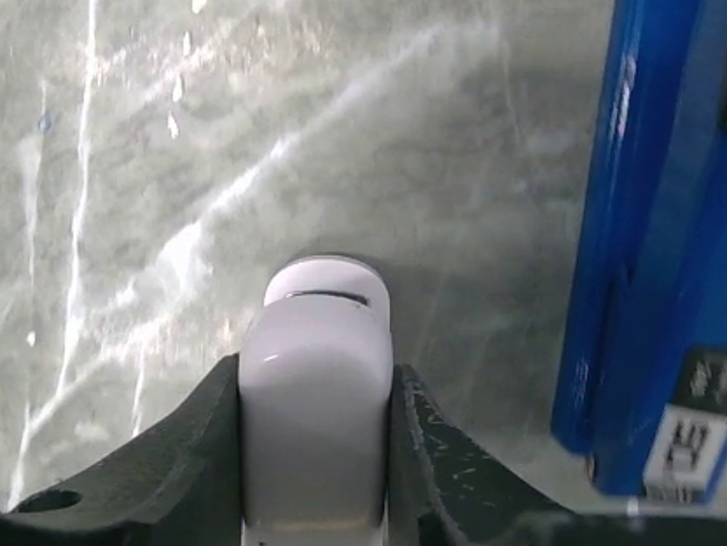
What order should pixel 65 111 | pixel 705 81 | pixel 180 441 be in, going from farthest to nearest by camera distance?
pixel 65 111, pixel 705 81, pixel 180 441

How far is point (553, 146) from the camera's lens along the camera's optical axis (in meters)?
0.16

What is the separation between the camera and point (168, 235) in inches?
6.63

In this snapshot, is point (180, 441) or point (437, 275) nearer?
point (180, 441)

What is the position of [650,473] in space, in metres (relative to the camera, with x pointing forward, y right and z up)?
(0.141, 0.060, -0.042)

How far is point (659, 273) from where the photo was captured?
0.13m

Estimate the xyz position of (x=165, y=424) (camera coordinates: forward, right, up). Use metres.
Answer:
(0.102, -0.030, -0.023)

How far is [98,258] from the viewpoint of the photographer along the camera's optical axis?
0.559 feet

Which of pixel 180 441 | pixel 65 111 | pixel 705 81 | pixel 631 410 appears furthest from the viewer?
pixel 65 111

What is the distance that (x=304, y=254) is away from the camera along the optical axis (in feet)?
0.55

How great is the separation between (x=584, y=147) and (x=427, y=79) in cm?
4.0

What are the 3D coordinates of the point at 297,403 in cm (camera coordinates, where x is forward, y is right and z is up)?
(11.8, -1.1, -2.3)

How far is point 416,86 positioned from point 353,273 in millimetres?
45

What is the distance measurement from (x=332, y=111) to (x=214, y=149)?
30 millimetres

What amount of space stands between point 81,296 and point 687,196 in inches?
5.52

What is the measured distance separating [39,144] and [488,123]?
107 mm

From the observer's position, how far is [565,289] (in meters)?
0.17

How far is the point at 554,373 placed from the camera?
0.569ft

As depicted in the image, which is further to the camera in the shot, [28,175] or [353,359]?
[28,175]

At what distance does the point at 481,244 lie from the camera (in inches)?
6.56

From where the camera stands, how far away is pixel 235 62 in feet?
0.52

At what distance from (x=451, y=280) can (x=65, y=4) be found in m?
0.11
